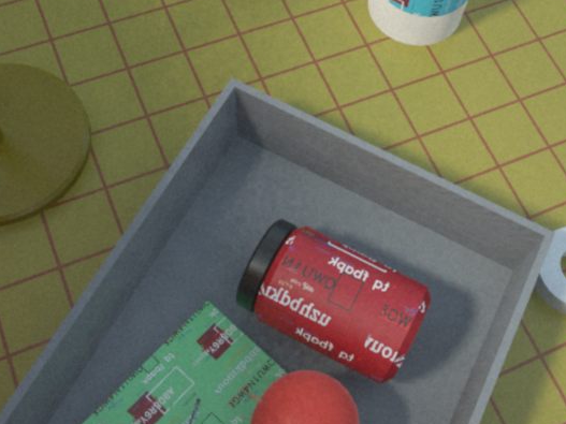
Q1. distance from camera to the jar at 333,300 in centimeters?
A1. ~48.5 centimeters

Q2. how far apart point 381,190 and the jar at 333,300
(Unit: centimeters)
A2. ~12.3 centimeters

Q3. How much distance separates the camera from point 381,190 in centimeters?
A3. ~57.3 centimeters

